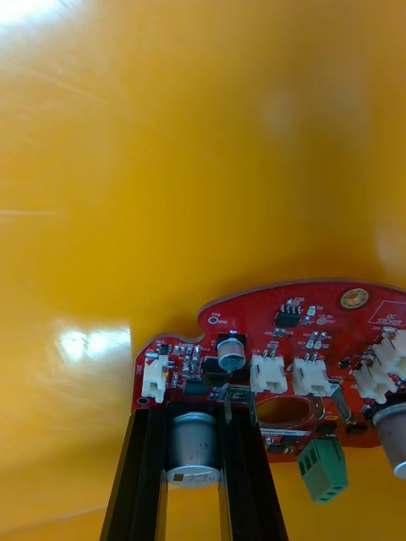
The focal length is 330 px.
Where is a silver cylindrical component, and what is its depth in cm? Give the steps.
Location: (193, 445)
Edges: (193, 412), (193, 487)
Span in pixels = 487 - 412 = 75 px
Real span ≈ 2.1 cm
Depth = focal length · real span / span in pixels = 330 · 2.1 / 75 = 9.2 cm
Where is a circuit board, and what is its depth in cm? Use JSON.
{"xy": [288, 325], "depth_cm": 7.9}
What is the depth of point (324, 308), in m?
0.08
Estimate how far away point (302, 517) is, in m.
0.11
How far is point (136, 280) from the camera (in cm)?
8.2
